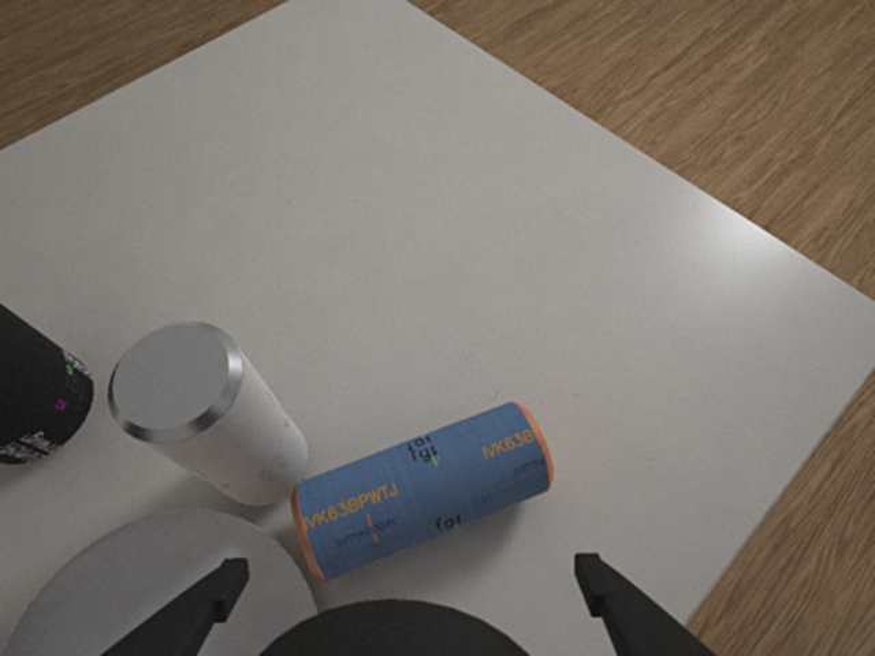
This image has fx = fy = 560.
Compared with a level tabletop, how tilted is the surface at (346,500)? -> 5°
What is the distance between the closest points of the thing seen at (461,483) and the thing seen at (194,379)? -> 0.8 centimeters
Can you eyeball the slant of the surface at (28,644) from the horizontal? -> 23°
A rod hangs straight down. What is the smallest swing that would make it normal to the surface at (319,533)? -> 17°
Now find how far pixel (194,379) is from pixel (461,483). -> 13.7 centimeters
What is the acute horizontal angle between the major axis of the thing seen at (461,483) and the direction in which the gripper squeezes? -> 21°
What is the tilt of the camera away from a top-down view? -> 28°
